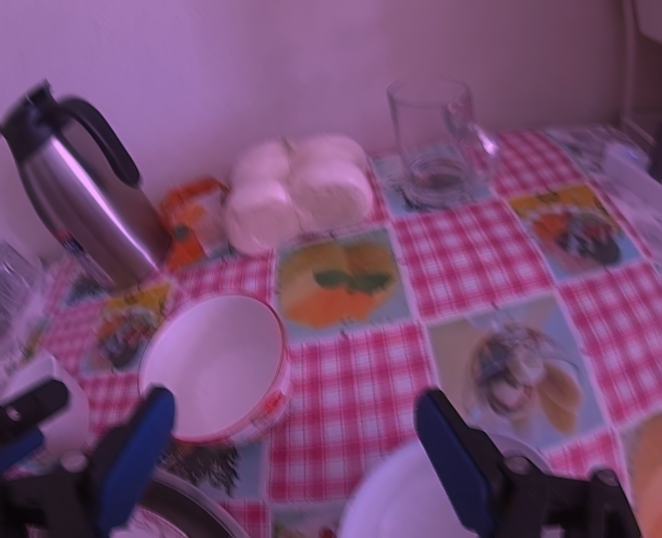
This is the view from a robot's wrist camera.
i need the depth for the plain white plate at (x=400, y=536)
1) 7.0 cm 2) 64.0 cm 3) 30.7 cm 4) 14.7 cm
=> 4) 14.7 cm
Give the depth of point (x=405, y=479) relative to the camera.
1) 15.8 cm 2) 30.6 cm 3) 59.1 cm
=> 1) 15.8 cm
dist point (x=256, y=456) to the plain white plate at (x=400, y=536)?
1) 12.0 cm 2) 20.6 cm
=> 1) 12.0 cm
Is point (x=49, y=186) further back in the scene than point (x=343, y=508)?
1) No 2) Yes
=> 2) Yes
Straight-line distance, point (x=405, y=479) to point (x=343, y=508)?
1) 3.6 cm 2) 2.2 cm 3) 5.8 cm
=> 3) 5.8 cm
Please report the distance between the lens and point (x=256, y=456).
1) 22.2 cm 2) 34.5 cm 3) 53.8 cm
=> 1) 22.2 cm
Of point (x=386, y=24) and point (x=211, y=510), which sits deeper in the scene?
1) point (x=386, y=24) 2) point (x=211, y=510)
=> 1) point (x=386, y=24)
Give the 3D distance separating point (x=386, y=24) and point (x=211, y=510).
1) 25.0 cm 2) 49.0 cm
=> 2) 49.0 cm
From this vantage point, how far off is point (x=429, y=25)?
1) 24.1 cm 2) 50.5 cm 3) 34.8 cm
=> 3) 34.8 cm
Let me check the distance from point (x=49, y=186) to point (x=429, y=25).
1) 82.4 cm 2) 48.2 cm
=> 2) 48.2 cm
